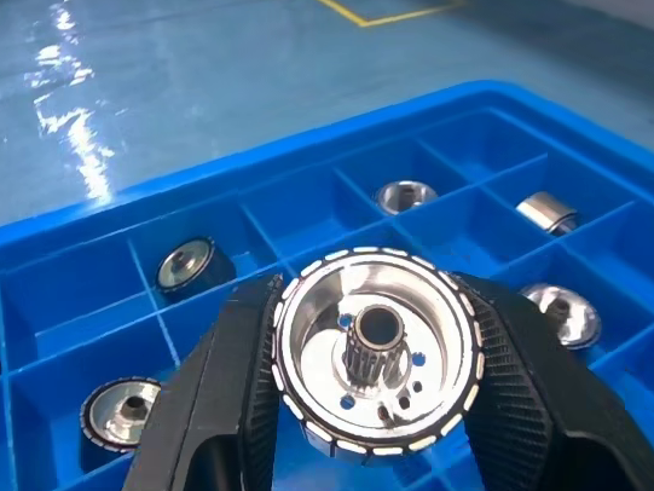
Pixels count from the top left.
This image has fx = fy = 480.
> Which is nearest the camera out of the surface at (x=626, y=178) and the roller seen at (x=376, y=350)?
The roller seen at (x=376, y=350)
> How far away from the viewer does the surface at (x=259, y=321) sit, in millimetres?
79 mm
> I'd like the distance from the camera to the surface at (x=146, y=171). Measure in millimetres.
334 mm
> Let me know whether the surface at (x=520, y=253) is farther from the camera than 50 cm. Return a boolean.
False
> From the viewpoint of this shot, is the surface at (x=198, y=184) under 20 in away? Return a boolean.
True
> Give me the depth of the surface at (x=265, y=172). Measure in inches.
9 in
